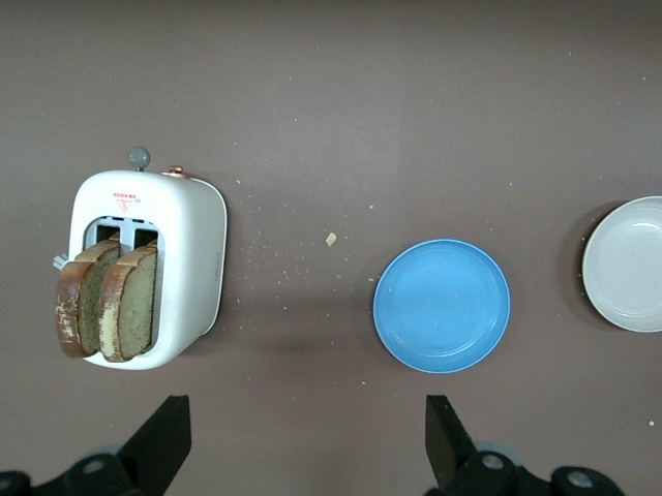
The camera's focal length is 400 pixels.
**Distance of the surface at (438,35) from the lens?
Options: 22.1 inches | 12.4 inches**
22.1 inches

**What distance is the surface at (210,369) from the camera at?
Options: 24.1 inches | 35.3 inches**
24.1 inches

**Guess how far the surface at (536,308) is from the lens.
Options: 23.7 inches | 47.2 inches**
23.7 inches

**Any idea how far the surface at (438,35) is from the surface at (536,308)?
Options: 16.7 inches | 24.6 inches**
16.7 inches

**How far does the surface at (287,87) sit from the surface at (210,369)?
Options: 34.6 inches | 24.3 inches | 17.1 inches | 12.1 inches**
17.1 inches

